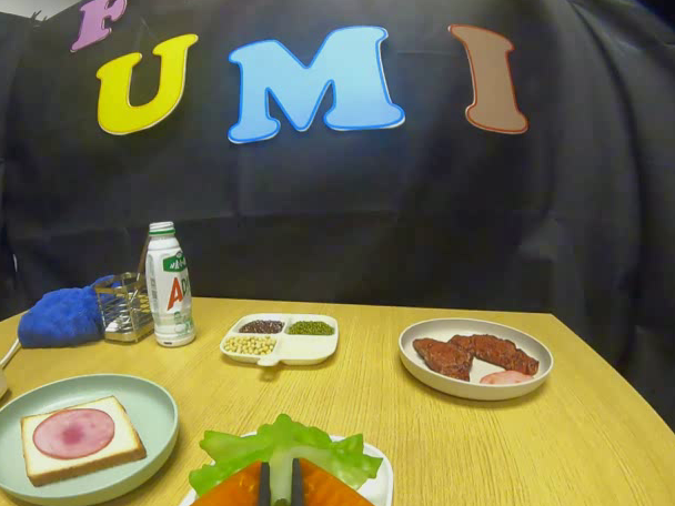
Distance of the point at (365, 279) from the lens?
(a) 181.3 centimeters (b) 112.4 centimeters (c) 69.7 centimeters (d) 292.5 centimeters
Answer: c
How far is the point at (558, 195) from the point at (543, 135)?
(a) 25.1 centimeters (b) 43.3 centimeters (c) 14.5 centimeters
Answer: c
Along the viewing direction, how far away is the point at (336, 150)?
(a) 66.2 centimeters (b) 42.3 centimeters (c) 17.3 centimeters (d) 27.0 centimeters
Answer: a
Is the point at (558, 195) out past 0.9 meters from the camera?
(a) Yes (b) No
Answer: b
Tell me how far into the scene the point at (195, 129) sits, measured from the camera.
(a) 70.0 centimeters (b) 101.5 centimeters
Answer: a
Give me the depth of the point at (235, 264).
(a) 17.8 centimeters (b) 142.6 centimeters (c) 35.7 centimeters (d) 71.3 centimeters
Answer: d
